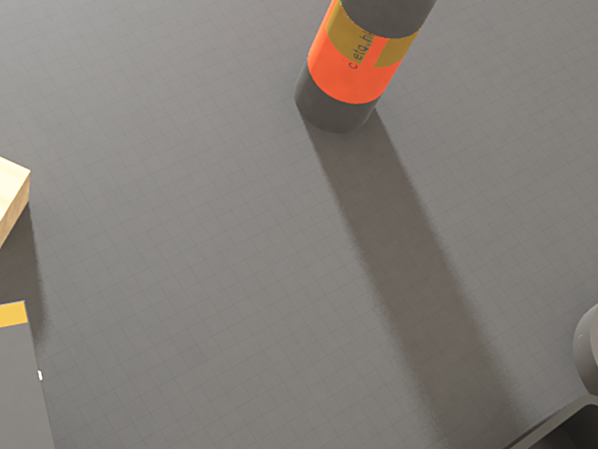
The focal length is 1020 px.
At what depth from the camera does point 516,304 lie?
0.72 m

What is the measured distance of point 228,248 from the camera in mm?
677

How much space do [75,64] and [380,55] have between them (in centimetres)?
21.6

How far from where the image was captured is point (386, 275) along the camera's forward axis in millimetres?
699

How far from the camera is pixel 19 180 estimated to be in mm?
618

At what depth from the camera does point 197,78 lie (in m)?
0.73

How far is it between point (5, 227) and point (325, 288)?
0.690ft

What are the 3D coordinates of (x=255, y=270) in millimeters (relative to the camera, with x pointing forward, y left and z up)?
(675, 29, -30)

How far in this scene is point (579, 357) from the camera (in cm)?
70.2

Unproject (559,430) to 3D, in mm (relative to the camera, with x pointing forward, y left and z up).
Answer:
(677, -174, -137)

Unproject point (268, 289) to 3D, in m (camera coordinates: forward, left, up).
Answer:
(0.672, 0.020, -0.043)

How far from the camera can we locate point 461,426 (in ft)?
2.17

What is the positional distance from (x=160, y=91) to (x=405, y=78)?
19.2 cm

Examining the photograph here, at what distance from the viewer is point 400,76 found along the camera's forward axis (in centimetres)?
78.2

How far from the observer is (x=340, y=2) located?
0.65 meters

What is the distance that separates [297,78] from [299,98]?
2.5cm
